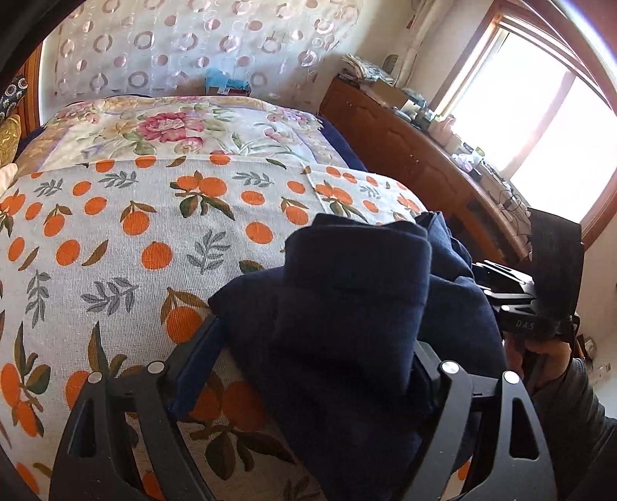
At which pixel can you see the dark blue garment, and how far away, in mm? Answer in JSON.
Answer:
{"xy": [348, 308], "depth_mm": 80}

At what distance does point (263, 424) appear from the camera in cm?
9.6

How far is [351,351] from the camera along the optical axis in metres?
0.080

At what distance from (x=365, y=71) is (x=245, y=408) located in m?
1.982

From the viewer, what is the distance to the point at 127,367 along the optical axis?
8.5 centimetres

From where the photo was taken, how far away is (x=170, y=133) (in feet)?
2.109

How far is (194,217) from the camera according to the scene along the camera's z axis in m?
0.155

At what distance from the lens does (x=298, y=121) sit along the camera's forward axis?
104.4 centimetres

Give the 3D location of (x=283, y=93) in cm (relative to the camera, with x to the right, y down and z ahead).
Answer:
(-15.2, -132.6, 156.5)

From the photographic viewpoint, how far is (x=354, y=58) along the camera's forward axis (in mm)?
1351

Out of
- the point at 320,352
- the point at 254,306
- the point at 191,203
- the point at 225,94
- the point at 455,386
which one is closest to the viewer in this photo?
the point at 455,386

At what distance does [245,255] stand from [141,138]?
76.6 centimetres

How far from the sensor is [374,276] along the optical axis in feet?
0.258

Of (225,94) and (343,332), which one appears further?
(225,94)

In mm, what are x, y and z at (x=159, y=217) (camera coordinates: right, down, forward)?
(-99, -29, 143)

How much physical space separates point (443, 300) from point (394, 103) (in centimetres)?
169.6

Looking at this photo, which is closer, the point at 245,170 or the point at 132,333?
the point at 132,333

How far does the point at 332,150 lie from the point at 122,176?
3.173 ft
